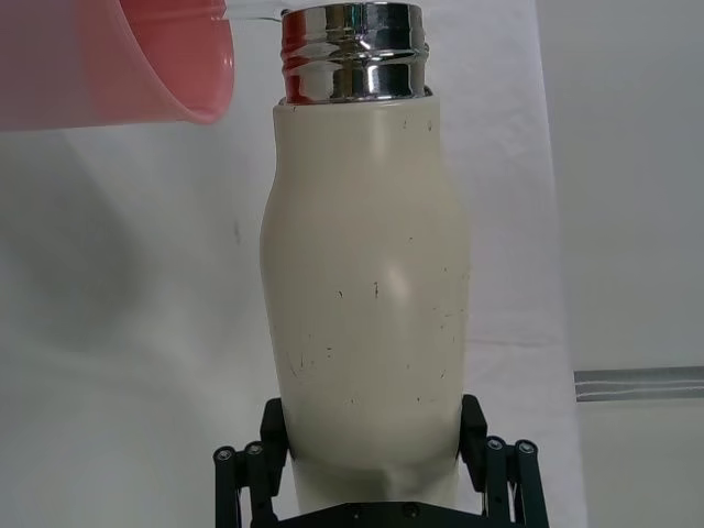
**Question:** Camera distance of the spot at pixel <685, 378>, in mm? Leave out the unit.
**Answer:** 678

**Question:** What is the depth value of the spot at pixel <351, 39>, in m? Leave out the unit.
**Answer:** 0.105

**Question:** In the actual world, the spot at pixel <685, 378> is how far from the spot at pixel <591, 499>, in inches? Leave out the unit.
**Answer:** 9.9

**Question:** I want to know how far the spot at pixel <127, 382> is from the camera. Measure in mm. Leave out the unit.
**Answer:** 206

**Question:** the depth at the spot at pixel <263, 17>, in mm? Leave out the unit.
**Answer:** 444

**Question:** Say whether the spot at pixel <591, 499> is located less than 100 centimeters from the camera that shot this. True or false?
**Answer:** True

